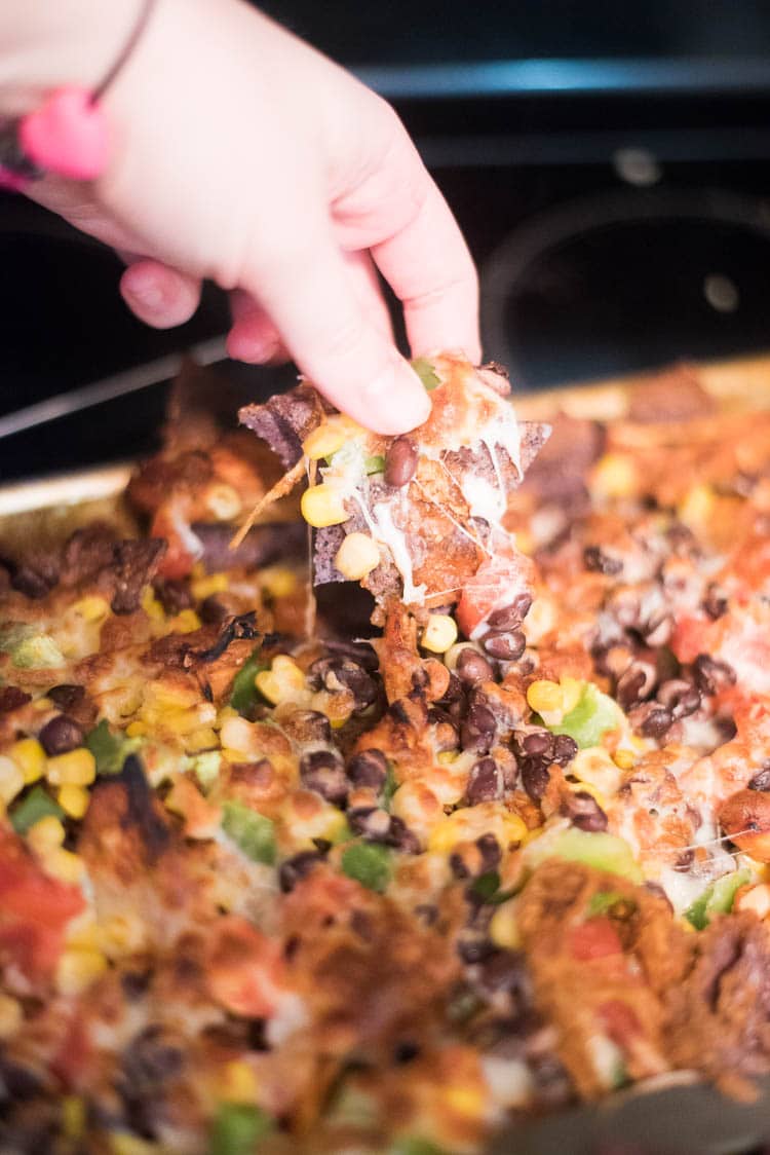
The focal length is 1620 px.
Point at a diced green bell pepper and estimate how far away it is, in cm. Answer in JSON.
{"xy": [585, 851], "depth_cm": 29.0}
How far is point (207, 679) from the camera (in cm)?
30.7
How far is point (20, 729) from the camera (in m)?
0.29
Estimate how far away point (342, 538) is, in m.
0.30
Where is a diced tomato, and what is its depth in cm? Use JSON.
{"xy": [493, 585], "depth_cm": 31.1}
